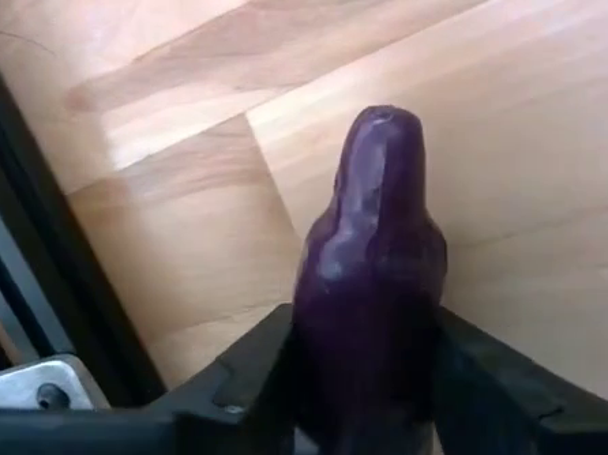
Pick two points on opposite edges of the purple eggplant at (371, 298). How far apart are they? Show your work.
Actual size ≈ 2.7 cm
Opposite edges: (295, 291), (438, 305)
Size in the image = √((438 − 295)² + (305 − 291)²) = 144 px
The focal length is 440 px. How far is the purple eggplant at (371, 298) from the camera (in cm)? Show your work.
Depth = focal length × actual size ÷ size in the image = 440 × 2.7 ÷ 144 = 8.2 cm
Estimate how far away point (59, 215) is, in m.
0.12
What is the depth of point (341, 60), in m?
0.10
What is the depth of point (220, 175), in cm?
11.1
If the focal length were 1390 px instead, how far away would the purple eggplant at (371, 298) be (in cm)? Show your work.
Depth = focal length × actual size ÷ size in the image = 1390 × 2.7 ÷ 144 = 26.1 cm
